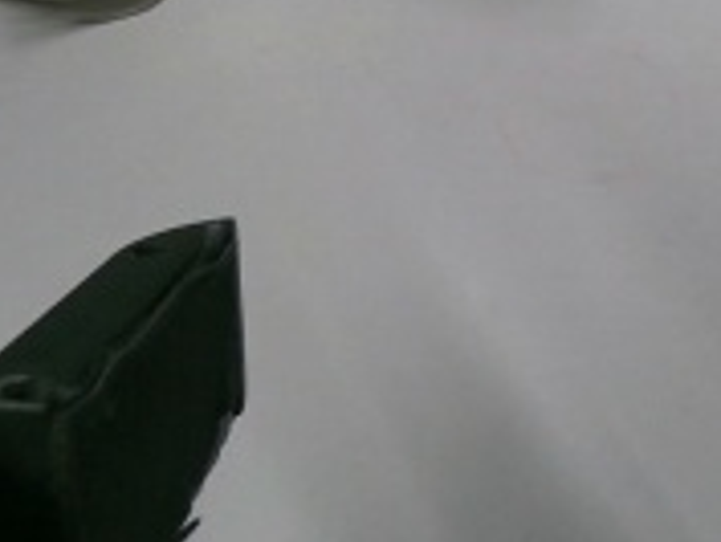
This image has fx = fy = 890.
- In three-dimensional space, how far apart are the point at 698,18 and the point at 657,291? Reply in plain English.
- Straight-line distance, the point at 698,18 to the point at 657,291: 7 cm.
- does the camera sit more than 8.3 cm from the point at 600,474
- Yes
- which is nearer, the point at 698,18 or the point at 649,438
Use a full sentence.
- Of the point at 649,438 and the point at 698,18, the one nearer the lens is the point at 649,438.
